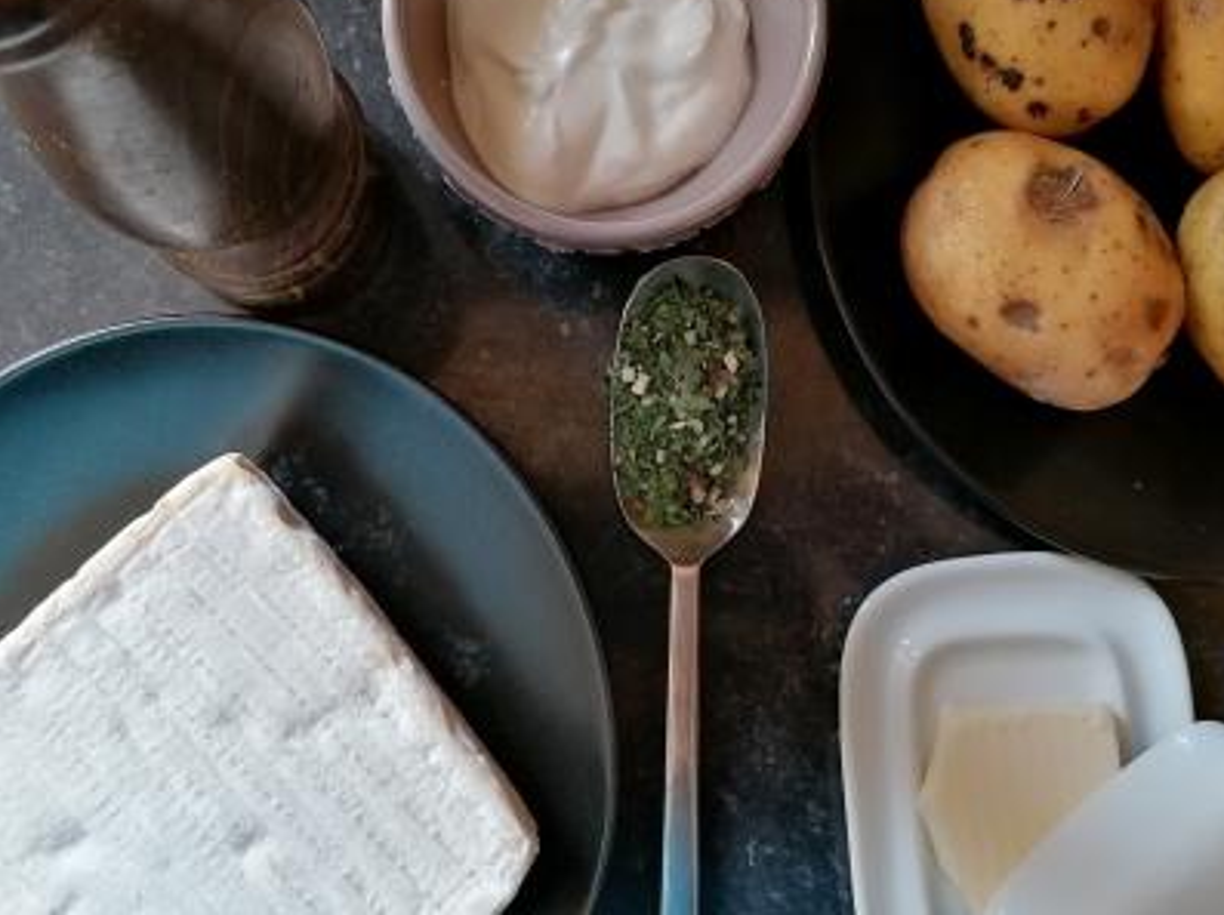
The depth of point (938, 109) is fifty-one centimetres.
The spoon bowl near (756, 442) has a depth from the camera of fifty-two centimetres.
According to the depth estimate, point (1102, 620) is fifty-three centimetres from the camera.
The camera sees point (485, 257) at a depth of fifty-four centimetres.
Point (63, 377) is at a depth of fifty-one centimetres.
